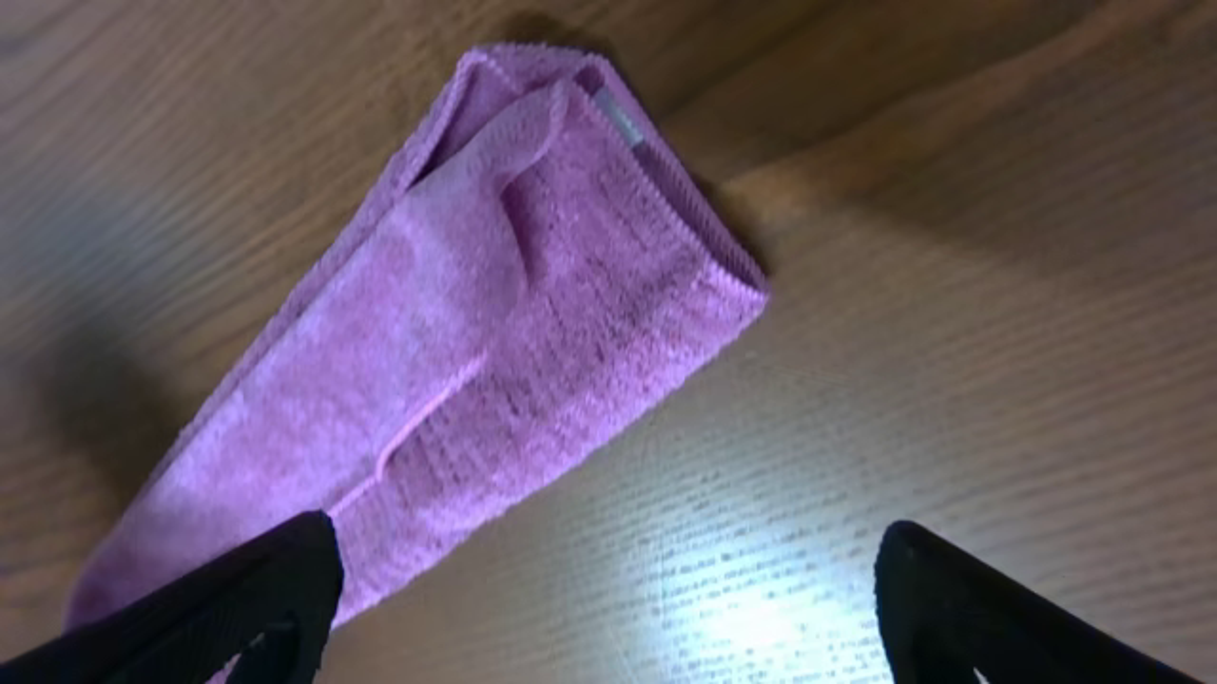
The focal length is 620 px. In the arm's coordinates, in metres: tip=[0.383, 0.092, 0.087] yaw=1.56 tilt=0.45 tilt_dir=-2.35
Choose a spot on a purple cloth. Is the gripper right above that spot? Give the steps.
Purple cloth: pixel (535, 282)
Where the gripper would land: (709, 418)
Error right in the picture ~ -0.053 m
Error up in the picture ~ 0.040 m
Picture right, in the arm's axes = (cos(yaw), sin(yaw)) = (cos(1.56), sin(1.56)) = (0.011, 1.000)
Picture up, in the arm's axes = (-sin(yaw), cos(yaw)) = (-1.000, 0.011)
Move = error right * picture right + error up * picture up = -0.053 * (0.011, 1.000) + 0.040 * (-1.000, 0.011) = (-0.041, -0.053) m
New position = tip + move = (0.383, 0.092) + (-0.041, -0.053) = (0.342, 0.039) m
Length of the move = sqrt((-0.041)**2 + (-0.053)**2) = 0.067 m
Lined up (within 0.02 m)? 0.067 >= 0.02, so no
